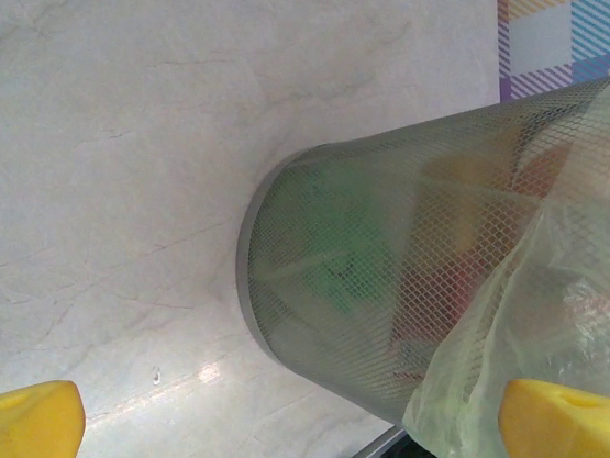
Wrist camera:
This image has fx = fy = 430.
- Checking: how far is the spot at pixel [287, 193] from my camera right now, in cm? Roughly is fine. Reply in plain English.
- Depth: 32 cm.
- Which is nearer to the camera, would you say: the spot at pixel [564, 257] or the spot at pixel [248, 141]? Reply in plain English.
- Looks like the spot at pixel [564, 257].
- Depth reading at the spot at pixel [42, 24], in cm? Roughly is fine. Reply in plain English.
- The spot at pixel [42, 24] sits about 24 cm away.
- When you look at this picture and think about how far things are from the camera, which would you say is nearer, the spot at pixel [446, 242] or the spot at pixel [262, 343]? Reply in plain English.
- I'd say the spot at pixel [446, 242].
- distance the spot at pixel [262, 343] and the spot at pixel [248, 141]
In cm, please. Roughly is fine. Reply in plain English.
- Estimated: 16 cm.
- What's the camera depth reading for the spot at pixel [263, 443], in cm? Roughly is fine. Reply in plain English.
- Its depth is about 36 cm.
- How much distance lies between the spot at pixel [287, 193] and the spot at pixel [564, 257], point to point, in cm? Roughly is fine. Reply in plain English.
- They're about 20 cm apart.
